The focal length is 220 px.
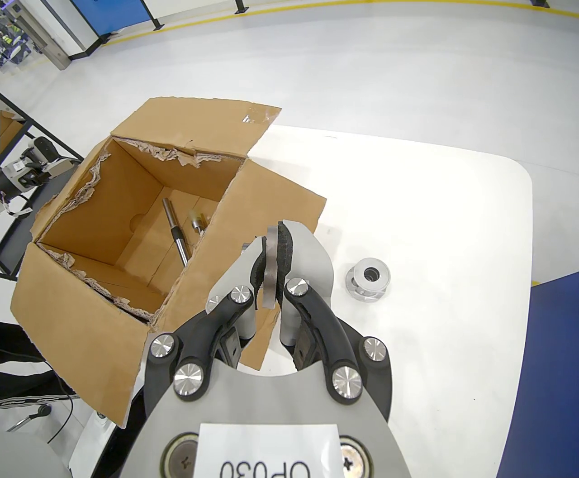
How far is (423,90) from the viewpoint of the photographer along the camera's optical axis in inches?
49.34

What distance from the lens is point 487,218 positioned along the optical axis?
1.079 feet

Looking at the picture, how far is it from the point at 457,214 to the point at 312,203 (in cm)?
26.1

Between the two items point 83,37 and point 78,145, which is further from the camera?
point 83,37

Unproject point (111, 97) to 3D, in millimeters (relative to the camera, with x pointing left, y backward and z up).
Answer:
(1805, -2260, 1495)

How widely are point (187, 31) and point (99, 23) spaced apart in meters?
1.877

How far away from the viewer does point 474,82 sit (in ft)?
3.914

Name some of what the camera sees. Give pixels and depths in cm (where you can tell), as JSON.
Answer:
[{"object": "thin flat metal plate", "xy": [271, 271]}, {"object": "silver flanged wheel", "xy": [367, 275], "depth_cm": 29.5}]

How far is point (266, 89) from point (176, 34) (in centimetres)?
199.5

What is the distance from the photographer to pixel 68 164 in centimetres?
43.8

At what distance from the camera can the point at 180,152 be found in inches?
13.57

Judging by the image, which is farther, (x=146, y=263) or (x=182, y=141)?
(x=146, y=263)

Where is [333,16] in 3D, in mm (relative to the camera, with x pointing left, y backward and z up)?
(-516, -1837, 2002)

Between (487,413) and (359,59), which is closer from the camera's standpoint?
(487,413)

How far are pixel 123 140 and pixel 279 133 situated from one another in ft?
1.036

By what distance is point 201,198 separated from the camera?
48.2 centimetres

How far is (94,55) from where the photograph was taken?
304.5cm

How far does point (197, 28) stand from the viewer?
94.65 inches
